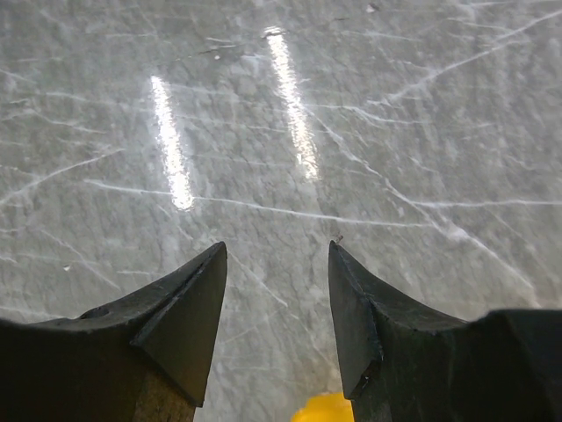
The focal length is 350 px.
Along the camera's viewing axis, the point at 470,96 is 32.7 centimeters out.
The point at 143,113 is at a depth of 33.4 centimeters.
The straight-line distance between the point at 516,20 and the point at 461,310 is 28.4 centimeters.
The point at 461,310 lies at roughly 30.7 centimeters from the camera.
The camera is separated from the point at 92,13 by 34.7 centimeters.
